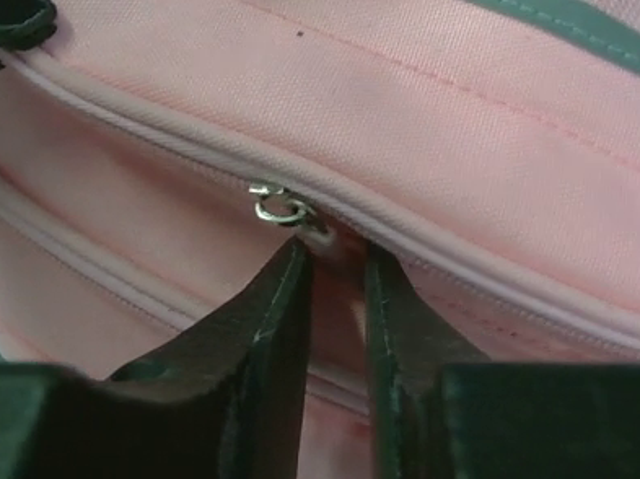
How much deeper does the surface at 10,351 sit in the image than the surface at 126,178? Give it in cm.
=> 3.7
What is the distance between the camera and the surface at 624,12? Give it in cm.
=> 12.9
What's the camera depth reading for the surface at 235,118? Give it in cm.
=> 11.9
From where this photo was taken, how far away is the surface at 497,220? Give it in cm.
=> 11.5
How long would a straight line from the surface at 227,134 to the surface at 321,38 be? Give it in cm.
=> 2.8
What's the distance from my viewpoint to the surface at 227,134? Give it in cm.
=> 11.7
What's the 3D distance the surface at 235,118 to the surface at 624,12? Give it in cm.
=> 8.6
